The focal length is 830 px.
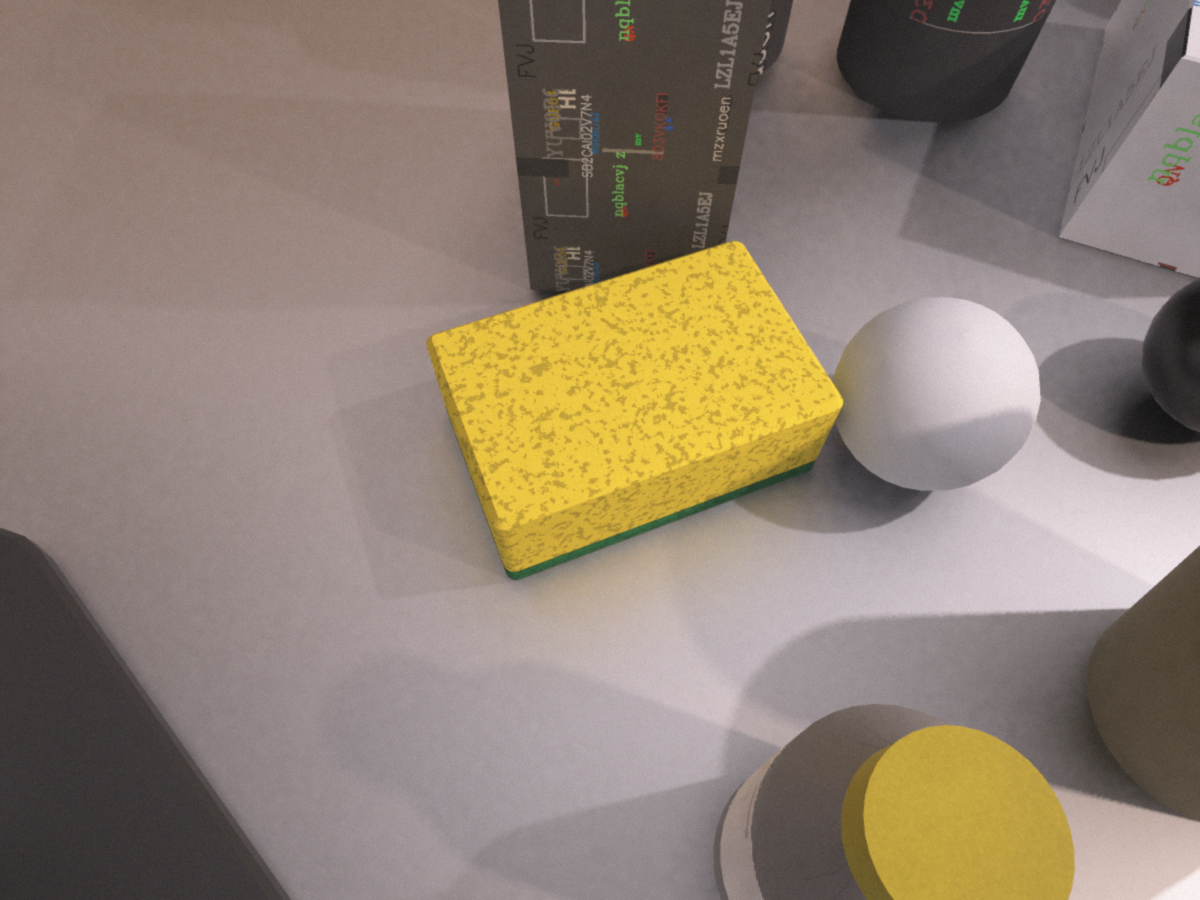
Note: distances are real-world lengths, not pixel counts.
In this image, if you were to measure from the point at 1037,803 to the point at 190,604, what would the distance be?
220mm

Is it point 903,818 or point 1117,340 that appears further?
point 1117,340

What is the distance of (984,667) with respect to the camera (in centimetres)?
23.3

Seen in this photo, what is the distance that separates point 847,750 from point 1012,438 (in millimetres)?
118

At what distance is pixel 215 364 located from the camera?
283mm

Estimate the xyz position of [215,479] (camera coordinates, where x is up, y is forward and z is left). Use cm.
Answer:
(-0.9, 26.2, 12.2)

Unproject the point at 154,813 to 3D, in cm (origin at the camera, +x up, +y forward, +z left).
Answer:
(-9.0, 20.6, 11.1)

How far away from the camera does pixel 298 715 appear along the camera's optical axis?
0.744ft

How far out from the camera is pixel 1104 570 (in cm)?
24.7

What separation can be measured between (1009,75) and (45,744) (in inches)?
15.72

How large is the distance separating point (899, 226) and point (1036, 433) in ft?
0.313

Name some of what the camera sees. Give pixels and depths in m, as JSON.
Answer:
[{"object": "ball", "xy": [936, 393], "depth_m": 0.217}]

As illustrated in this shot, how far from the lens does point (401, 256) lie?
307mm

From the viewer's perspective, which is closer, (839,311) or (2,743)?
(2,743)

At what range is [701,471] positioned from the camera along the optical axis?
22.9cm

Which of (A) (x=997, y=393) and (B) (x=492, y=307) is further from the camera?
(B) (x=492, y=307)

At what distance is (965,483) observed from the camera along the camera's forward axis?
233 millimetres

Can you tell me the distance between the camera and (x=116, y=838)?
0.665ft
